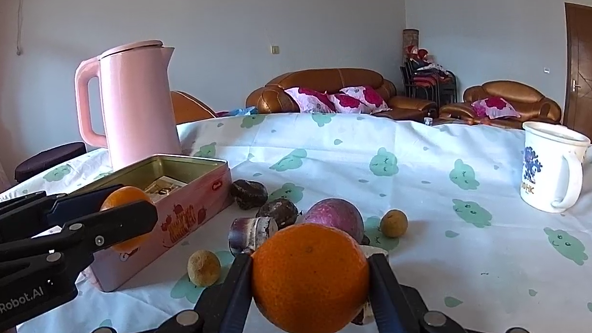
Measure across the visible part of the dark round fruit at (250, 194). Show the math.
Real span ≈ 4.2 cm
Edge pixels: (230, 194), (267, 194)
Span in the image = 267 − 230 = 37 px
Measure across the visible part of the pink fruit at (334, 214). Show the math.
Real span ≈ 4.2 cm
Edge pixels: (312, 206), (363, 225)
Span in the image = √((363 − 312)² + (225 − 206)²) = 54 px
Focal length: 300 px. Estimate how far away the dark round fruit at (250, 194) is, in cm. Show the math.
Distance from the camera = focal length × real span / span in the image = 300 × 4.2 / 37 = 34.1 cm
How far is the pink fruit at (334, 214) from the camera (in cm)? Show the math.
Distance from the camera = focal length × real span / span in the image = 300 × 4.2 / 54 = 23.3 cm
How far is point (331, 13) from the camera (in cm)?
324.0
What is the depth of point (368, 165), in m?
0.443
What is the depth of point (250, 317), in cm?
18.2
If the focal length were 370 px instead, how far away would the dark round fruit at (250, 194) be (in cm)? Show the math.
Distance from the camera = focal length × real span / span in the image = 370 × 4.2 / 37 = 42.0 cm
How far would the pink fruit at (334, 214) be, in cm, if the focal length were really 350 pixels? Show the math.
Distance from the camera = focal length × real span / span in the image = 350 × 4.2 / 54 = 27.2 cm
